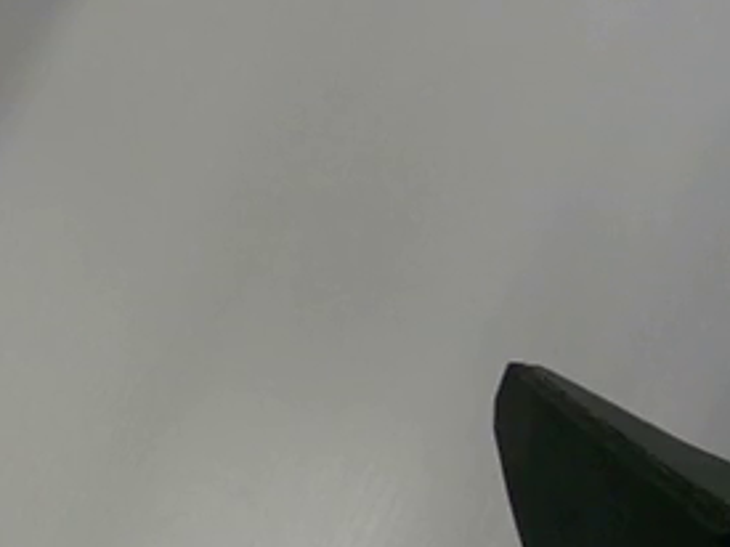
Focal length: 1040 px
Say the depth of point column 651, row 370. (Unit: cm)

37.2 cm

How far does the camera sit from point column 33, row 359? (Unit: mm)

463 mm

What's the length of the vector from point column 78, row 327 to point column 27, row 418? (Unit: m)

0.046 m

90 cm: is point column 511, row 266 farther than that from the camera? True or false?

false

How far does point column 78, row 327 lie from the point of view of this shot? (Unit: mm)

460 mm

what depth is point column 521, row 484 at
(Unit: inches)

5.7 in

